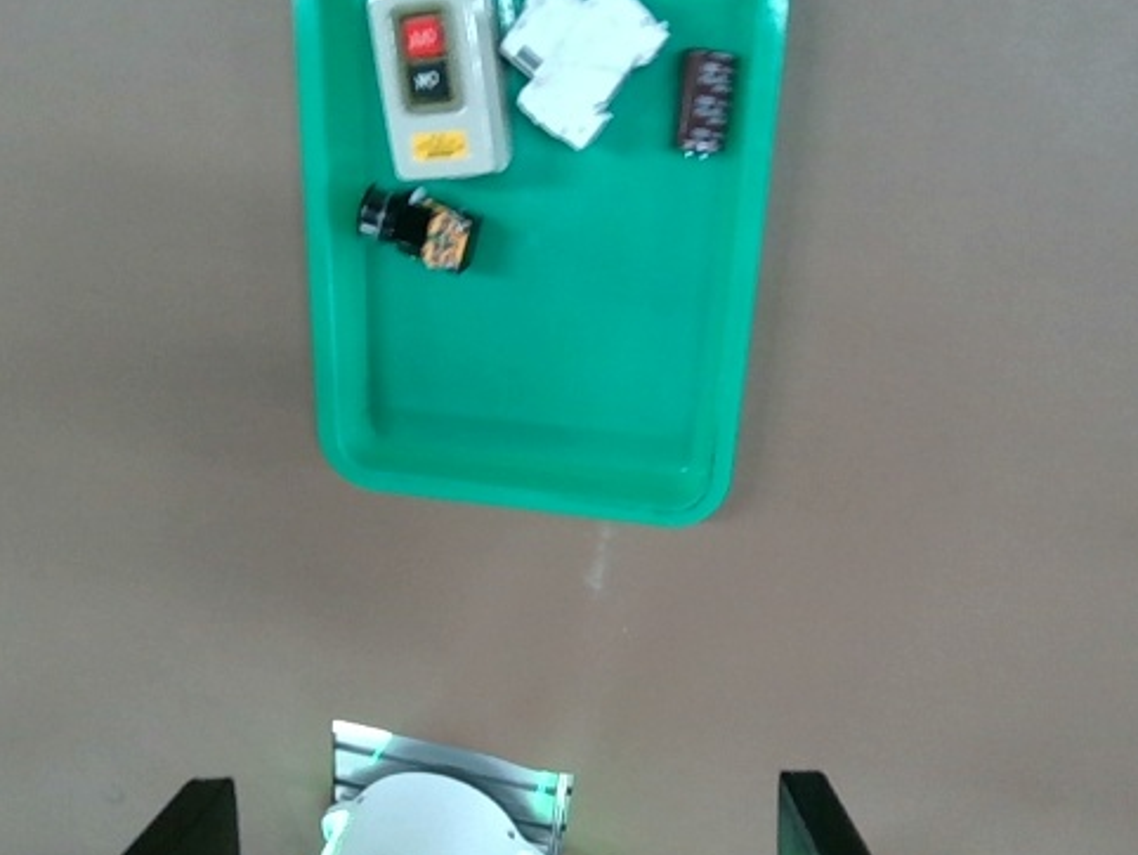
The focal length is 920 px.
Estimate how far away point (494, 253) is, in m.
0.556
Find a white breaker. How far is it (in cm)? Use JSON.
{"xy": [586, 60], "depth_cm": 47.9}
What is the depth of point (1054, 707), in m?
0.610
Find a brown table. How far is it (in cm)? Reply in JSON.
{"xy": [1037, 341], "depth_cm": 52.2}
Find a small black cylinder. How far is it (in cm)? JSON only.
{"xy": [707, 100], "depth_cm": 48.0}
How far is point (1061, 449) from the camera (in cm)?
54.3
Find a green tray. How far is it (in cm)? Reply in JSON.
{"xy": [520, 223], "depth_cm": 54.6}
